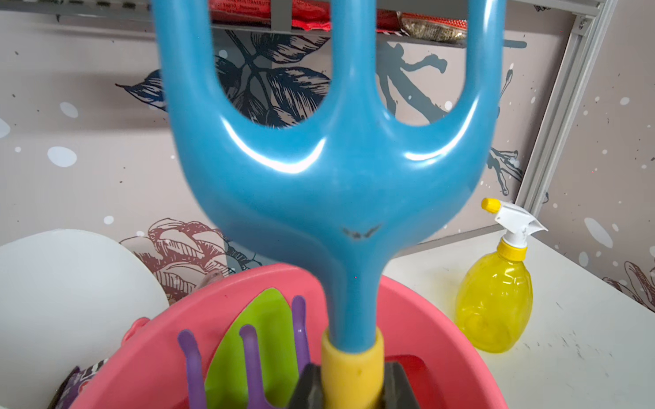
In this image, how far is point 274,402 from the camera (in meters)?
0.229

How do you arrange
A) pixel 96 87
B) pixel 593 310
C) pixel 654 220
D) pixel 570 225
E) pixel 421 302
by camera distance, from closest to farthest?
pixel 421 302 → pixel 96 87 → pixel 593 310 → pixel 654 220 → pixel 570 225

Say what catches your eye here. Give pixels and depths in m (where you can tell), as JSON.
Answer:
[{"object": "blue fork", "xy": [340, 178], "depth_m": 0.058}, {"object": "green spade", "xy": [279, 346], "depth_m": 0.234}, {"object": "red shovel", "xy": [417, 379]}, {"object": "pink bucket", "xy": [465, 361], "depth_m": 0.164}]

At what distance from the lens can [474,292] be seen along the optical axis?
0.360 meters

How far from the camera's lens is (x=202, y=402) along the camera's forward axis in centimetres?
17.8

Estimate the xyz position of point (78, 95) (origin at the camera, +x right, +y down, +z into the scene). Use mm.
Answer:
(-265, -110, 350)

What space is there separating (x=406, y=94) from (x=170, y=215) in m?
0.402

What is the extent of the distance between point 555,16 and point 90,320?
0.811 meters

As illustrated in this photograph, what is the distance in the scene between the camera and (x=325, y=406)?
0.078 m

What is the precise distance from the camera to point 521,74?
56.1 cm

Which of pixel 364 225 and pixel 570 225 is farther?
pixel 570 225

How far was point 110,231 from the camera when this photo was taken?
0.414 metres

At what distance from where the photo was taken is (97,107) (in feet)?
1.180

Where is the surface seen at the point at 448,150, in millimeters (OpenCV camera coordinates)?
(26, -11, 62)

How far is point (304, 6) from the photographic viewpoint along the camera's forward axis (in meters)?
0.231

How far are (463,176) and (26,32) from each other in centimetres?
43.1

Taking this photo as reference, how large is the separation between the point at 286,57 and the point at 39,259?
322mm

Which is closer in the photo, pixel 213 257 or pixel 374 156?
pixel 374 156
